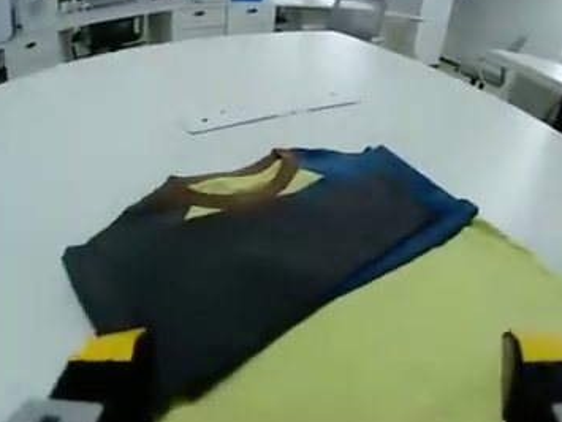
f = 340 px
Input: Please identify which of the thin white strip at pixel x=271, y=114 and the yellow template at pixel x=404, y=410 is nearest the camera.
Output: The yellow template
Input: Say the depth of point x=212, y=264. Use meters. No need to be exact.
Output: 0.24 meters
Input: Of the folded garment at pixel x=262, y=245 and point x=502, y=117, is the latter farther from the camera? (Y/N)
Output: Y
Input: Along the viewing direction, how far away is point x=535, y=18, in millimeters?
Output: 3095 millimeters
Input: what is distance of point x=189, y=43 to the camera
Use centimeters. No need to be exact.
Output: 83 centimeters
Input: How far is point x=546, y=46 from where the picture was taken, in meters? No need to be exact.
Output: 3.14 meters
